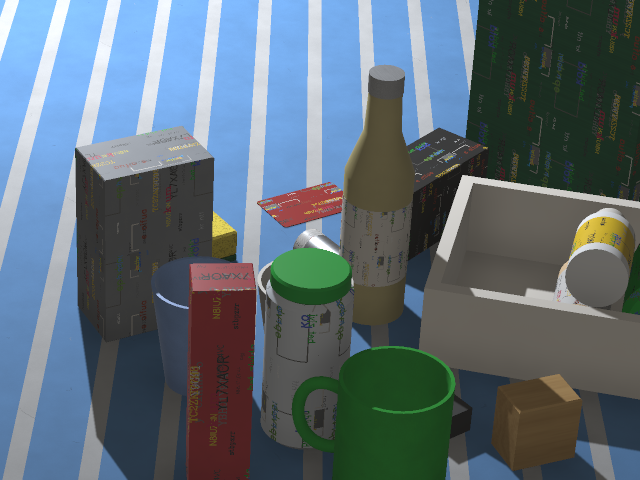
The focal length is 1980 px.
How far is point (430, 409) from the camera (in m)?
1.458
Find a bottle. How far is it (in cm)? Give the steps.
Pixel: (601, 258)
Edge pixels: (572, 249), (631, 264)
Apparent size = √((631 − 572)² + (264 − 249)²) = 61 px
Actual size ≈ 5.0 cm
Distance from the camera = focal length × actual size / apparent size = 1980 × 5.0 / 61 = 162.3 cm
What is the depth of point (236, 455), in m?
1.498
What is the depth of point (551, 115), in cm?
184.0
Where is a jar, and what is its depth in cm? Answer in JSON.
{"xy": [305, 340], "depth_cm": 151.0}
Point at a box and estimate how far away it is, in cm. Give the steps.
Pixel: (138, 222)
Edge pixels: (143, 134), (147, 331)
Apparent size = √((147 − 143)² + (331 − 134)²) = 197 px
Actual size ≈ 17.0 cm
Distance from the camera = focal length × actual size / apparent size = 1980 × 17.0 / 197 = 170.9 cm
